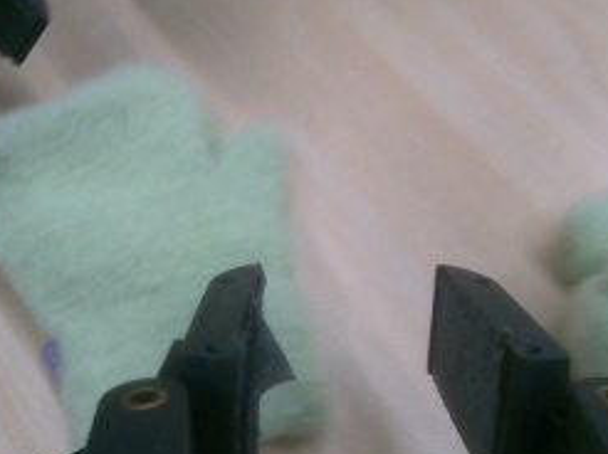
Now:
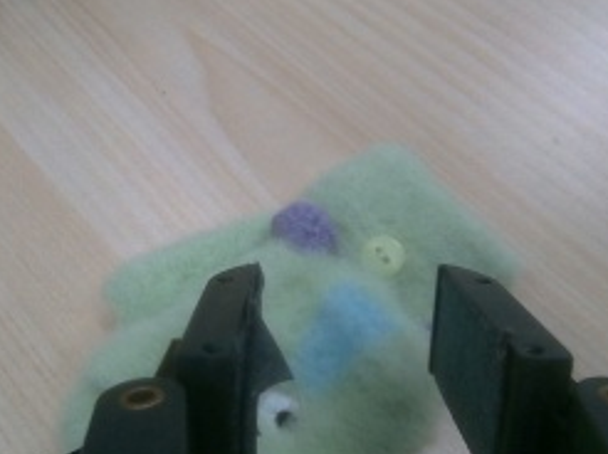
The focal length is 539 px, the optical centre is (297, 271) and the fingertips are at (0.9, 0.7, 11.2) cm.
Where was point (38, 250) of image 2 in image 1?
[461, 187]
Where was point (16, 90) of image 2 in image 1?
[411, 46]
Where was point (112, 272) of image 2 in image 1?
[531, 214]
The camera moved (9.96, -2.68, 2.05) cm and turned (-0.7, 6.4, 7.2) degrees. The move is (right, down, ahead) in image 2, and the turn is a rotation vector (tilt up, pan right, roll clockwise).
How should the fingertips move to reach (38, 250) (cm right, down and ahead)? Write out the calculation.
Match in image 1: (461, 187)
Lens distortion: small
With the camera's turn undone = (461, 187) rotated by (0.7, -6.4, -7.2) degrees = (386, 167)
Disparity in x = 386 − 38 = 348 px
Pixels from centre = 386 − 297 = 89 px
Depth = (focal length × move right − pixels from centre × move ahead) / disparity = (539 × 9.96 − 89 × 2.05) / 348 = (5368.44 − 182.45) / 348 = 5185.99 / 348 = 14.9 cm
Right of the camera = (x − centre x) × depth / focal length = (38 − 297) × 14.9 / 539 = -7.2 cm
Down from the camera = (y − centre y) × depth / focal length = (250 − 271) × 14.9 / 539 = -0.6 cm
From the fingertips = (right, down, depth) − fingertips = (-7.2, -0.6, 14.9) − (0.9, 0.7, 11.2) = (-8.1, -1.3, 3.7) cm
Between the fingers? no
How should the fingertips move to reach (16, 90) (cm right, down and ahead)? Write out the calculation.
Match in image 1: (411, 46)
Lens distortion: small
With the camera's turn undone = (411, 46) rotated by (0.7, -6.4, -7.2) degrees = (321, 33)
Disparity in x = 321 − 16 = 305 px
Pixels from centre = 321 − 297 = 24 px
Depth = (focal length × move right − pixels from centre × move ahead) / disparity = (539 × 9.96 − 24 × 2.05) / 305 = (5368.44 − 49.2) / 305 = 5319.24 / 305 = 17.4 cm
Right of the camera = (x − centre x) × depth / focal length = (16 − 297) × 17.4 / 539 = -9.1 cm
Down from the camera = (y − centre y) × depth / focal length = (90 − 271) × 17.4 / 539 = -5.8 cm
From the fingertips = (right, down, depth) − fingertips = (-9.1, -5.8, 17.4) − (0.9, 0.7, 11.2) = (-10.0, -6.5, 6.2) cm
Between the fingers? no
